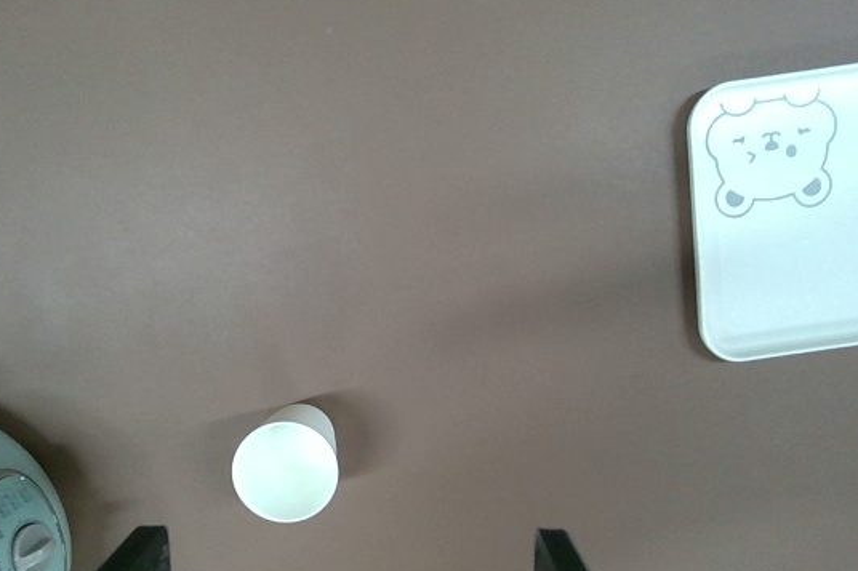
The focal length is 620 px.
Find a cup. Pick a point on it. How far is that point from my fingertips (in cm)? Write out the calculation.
Where the fingertips would meet: pixel (351, 562), depth ≈ 16.4 cm
Cup: pixel (285, 471), depth ≈ 44.9 cm
Forward = object depth − fingertip depth = 44.9 − 16.4 = 28.5 cm
Right of the fingertips ≈ -6.6 cm
Down from the fingertips ≈ 4.1 cm
Total distance = √(forward² + right² + down²) = √(28.5² + (-6.6)² + 4.1²) = 29.5 cm
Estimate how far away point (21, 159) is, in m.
0.491
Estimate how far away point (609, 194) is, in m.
0.496
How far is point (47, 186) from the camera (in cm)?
49.4
